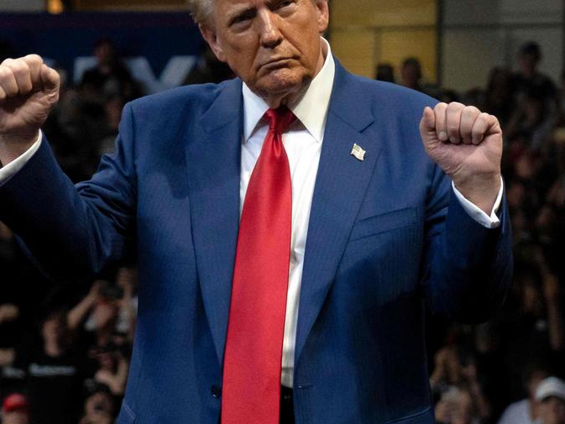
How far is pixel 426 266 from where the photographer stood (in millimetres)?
2544

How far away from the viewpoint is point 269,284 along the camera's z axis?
2469mm

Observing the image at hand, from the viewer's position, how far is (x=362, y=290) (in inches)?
97.2

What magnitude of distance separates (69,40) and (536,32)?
4556 mm

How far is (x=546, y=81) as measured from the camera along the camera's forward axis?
1278cm

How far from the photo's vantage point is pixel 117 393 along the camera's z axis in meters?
9.20

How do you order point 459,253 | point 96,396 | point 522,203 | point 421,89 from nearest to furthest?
point 459,253 → point 96,396 → point 522,203 → point 421,89

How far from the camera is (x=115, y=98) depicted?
12205 mm

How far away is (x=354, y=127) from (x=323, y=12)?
0.22m

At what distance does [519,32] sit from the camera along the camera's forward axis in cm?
1507

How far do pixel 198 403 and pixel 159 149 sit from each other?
0.48 metres

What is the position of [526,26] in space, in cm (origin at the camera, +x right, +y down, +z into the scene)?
(234, -178, 1488)

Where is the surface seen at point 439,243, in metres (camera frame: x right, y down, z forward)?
(0.25, 0.05, 2.49)

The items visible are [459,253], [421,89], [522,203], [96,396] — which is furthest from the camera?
[421,89]

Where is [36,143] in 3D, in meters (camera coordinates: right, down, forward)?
(-0.39, -0.11, 2.47)

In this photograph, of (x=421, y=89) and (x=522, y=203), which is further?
(x=421, y=89)

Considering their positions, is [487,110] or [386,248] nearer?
[386,248]

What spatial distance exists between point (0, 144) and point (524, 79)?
10746 mm

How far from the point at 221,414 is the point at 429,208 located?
0.49 meters

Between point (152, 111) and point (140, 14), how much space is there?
11.2 meters

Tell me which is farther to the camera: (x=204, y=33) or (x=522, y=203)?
(x=522, y=203)

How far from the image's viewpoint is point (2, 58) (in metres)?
13.1

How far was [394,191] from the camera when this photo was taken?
255 cm
